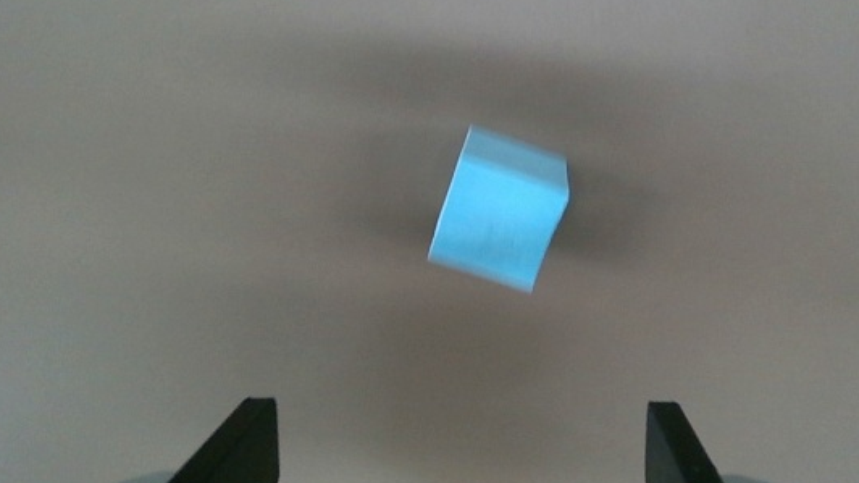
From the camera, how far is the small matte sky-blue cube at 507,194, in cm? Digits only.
33.1
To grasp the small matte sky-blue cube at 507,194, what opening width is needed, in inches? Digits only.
2.4
